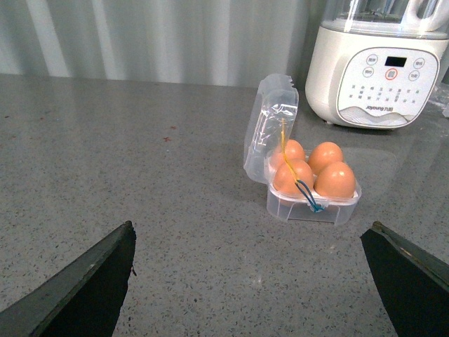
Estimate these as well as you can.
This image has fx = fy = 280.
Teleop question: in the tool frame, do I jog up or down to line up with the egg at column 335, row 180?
Down.
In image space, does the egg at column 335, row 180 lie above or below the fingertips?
Above.
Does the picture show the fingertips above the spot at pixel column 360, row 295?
Yes.
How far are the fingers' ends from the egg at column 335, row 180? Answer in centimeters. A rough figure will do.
~22 cm.
